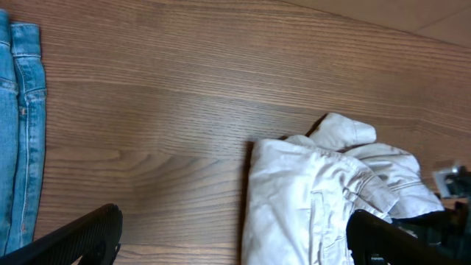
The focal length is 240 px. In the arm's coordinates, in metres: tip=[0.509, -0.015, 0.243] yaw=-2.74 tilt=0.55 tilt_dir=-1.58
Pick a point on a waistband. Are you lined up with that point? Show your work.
Waistband: pixel (25, 30)
Where the gripper would land: (192, 164)
Gap right in the image ≈ -0.203 m
Gap up in the image ≈ 0.163 m
Image right, in the arm's axes = (cos(yaw), sin(yaw)) = (cos(-2.74), sin(-2.74)) = (-0.920, -0.391)
Image up, in the arm's axes = (-sin(yaw), cos(yaw)) = (0.391, -0.920)
Move = gap right × image right + gap up × image up = -0.203 × (-0.920, -0.391) + 0.163 × (0.391, -0.920) = (0.250, -0.071) m
Goal = tip + move = (0.509, -0.015) + (0.250, -0.071) = (0.759, -0.086) m
Distance to move = √(0.250² + (-0.071)²) = 0.260 m
Lined up (within 0.02 m)? 0.260 ≥ 0.02, so no
